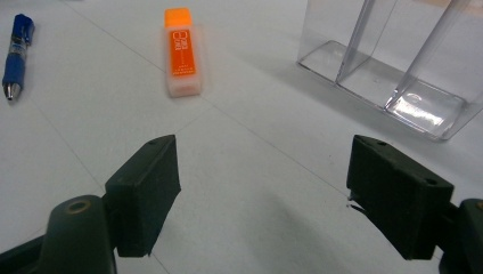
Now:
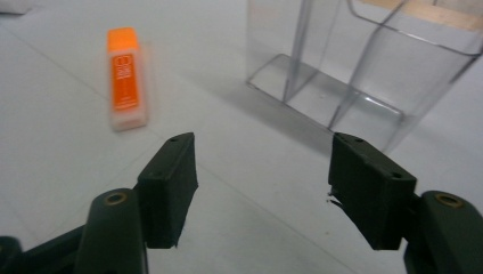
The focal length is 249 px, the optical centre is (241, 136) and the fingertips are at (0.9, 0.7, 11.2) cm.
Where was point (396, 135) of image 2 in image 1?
[459, 120]
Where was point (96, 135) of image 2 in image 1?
[152, 99]
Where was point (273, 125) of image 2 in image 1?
[326, 102]
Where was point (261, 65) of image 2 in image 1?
[311, 49]
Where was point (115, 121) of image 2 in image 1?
[172, 86]
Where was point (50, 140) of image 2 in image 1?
[110, 101]
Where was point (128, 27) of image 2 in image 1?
[184, 8]
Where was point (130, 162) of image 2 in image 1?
[184, 125]
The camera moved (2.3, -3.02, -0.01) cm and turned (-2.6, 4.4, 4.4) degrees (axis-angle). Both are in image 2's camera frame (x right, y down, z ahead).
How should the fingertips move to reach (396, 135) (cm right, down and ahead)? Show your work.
Same point in image 1: (459, 120)
Lens distortion: small
With the camera's turn undone = (459, 120) rotated by (2.6, -4.4, -4.4) degrees = (426, 95)
Parallax in y = 95 − 135 = -40 px
Pixels from centre = 95 − 136 = -41 px
Depth = (focal length × move down − pixels from centre × move ahead) / parallax = (249 × (-3.02) − (-41) × (-0.01)) / (-40) = (-751.98 − 0.41) / (-40) = -752.39 / (-40) = 18.8 cm
Right of the camera ≈ 11.9 cm
Down from the camera ≈ -0.1 cm
Offset = (right, down, depth) − fingertips = (11.9, -0.1, 18.8) − (0.9, 0.7, 11.2) = (11.0, -0.8, 7.6) cm
Between the fingers? no
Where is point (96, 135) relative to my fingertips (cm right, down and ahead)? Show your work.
Same point in image 1: (152, 99)
Lens distortion: small
With the camera's turn undone = (152, 99) rotated by (2.6, -4.4, -4.4) degrees = (126, 94)
Parallax in y = 94 − 135 = -41 px
Pixels from centre = 94 − 136 = -42 px
Depth = (focal length × move down − pixels from centre × move ahead) / parallax = (249 × (-3.02) − (-42) × (-0.01)) / (-41) = (-751.98 − 0.42) / (-41) = -752.4 / (-41) = 18.4 cm
Right of the camera = (x − centre x) × depth / focal length = (96 − 241) × 18.4 / 249 = -10.7 cm
Down from the camera = (y − centre y) × depth / focal length = (135 − 136) × 18.4 / 249 = -0.1 cm
Offset = (right, down, depth) − fingertips = (-10.7, -0.1, 18.4) − (0.9, 0.7, 11.2) = (-11.6, -0.8, 7.2) cm
Between the fingers? no
